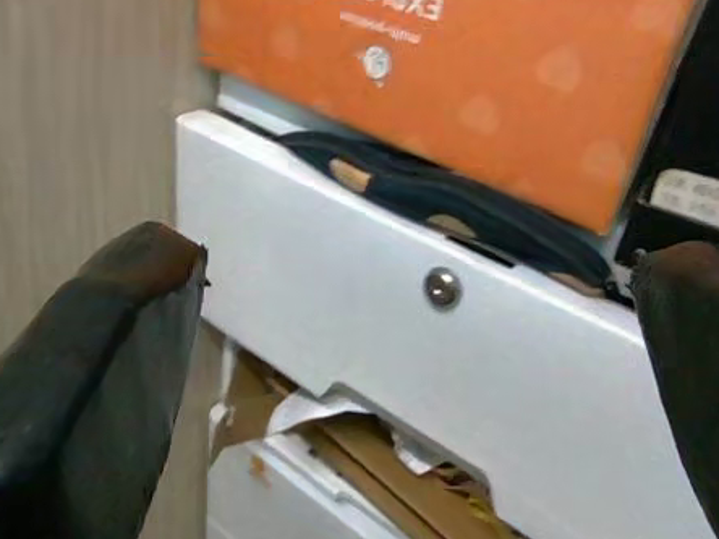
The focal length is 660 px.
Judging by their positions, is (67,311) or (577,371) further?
(577,371)

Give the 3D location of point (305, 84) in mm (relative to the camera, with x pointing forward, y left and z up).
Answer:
(347, 29, 99)

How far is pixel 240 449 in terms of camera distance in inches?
21.78

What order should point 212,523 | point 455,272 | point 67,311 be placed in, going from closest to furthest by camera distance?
point 67,311 → point 455,272 → point 212,523

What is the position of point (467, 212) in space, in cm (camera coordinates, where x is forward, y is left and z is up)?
(30.4, -5.0, 2.6)

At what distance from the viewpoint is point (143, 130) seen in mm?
392

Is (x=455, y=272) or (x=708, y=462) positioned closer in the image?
(x=708, y=462)

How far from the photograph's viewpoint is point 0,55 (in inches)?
12.44

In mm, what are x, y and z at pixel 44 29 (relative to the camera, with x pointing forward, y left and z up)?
(325, 158, 120)

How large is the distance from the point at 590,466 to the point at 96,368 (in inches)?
11.47

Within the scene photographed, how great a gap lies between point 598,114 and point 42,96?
27.4 centimetres

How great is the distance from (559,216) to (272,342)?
0.21m

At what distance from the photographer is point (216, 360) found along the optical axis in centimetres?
52.6

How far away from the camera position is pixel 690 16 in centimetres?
22.4

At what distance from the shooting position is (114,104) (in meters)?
0.37

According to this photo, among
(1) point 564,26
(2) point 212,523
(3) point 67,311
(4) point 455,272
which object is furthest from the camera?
(2) point 212,523

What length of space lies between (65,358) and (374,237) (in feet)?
0.90

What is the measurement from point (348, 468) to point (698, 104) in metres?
0.35

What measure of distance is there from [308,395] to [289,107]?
18.7cm

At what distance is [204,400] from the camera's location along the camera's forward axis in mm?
545

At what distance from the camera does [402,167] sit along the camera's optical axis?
0.33 metres

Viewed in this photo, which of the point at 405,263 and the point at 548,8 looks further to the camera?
the point at 405,263

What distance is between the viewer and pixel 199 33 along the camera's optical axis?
383 millimetres
